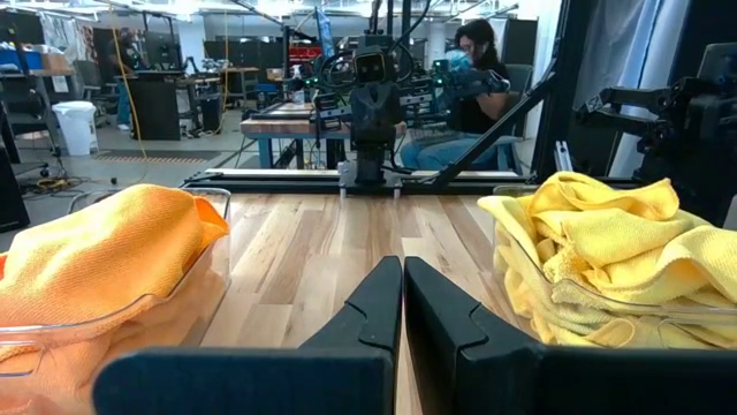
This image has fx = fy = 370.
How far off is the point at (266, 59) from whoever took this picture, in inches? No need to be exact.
169 in
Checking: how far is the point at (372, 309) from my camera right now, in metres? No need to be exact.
0.07 m
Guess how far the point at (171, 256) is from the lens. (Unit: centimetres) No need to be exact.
30 cm
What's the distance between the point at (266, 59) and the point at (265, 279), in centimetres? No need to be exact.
440 cm
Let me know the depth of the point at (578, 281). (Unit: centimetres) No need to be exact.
30 cm
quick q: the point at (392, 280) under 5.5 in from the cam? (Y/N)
Y
